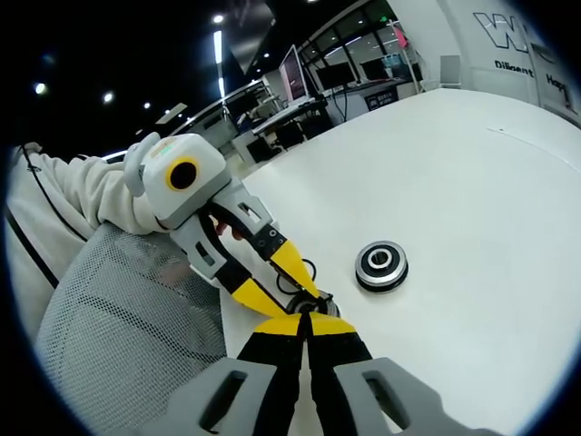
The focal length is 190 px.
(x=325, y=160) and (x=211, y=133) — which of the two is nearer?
(x=325, y=160)

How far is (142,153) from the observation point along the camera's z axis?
11.7 cm

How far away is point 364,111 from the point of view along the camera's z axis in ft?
5.790

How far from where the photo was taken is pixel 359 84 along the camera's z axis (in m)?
2.105

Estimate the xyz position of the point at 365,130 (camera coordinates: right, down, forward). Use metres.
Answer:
(0.175, -0.245, 0.444)

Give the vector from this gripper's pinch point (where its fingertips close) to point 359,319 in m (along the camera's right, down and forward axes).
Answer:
(0.042, 0.011, 0.003)

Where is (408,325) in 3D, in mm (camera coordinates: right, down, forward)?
(77, 72, 106)

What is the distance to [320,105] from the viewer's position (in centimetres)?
69.2

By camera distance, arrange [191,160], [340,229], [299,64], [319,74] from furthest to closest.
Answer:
[319,74]
[299,64]
[340,229]
[191,160]

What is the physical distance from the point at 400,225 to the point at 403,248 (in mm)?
30

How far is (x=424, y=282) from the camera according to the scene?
0.402ft

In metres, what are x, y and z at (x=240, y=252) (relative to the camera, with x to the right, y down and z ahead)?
(-0.087, 0.042, 0.272)

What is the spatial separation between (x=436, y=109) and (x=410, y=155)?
0.350 metres

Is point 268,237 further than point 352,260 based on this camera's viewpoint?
No

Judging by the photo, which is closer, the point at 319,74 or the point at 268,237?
the point at 268,237

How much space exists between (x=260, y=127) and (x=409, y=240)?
692 millimetres

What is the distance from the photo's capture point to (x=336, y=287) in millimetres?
160

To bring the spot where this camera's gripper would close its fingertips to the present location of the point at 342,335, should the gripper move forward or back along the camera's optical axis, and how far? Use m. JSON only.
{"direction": "back", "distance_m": 0.051}

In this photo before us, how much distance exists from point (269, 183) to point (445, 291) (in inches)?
15.70

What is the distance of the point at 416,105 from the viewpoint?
475 mm

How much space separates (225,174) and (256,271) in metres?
0.120

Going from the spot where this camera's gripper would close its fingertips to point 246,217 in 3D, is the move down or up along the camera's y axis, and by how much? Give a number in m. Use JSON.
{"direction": "up", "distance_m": 0.067}

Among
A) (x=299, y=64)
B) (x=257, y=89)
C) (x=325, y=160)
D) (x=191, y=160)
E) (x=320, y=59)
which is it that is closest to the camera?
(x=191, y=160)

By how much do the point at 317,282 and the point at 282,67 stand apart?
0.960m

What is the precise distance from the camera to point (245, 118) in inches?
131.53

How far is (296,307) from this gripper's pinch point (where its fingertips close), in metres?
0.017

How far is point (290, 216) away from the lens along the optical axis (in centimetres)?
28.1
